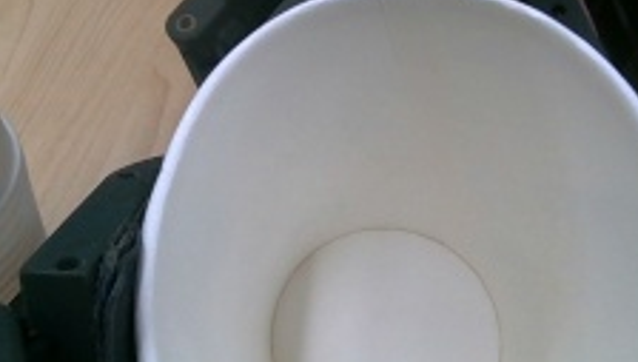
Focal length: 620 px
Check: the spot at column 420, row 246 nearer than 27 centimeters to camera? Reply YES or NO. YES
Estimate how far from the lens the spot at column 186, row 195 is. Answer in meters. 0.082 meters
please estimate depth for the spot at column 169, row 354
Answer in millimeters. 76 millimeters
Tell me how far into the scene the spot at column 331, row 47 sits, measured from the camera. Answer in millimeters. 90 millimeters
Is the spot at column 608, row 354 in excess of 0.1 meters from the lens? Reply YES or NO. NO
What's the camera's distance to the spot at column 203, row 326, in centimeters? 8.8 centimeters
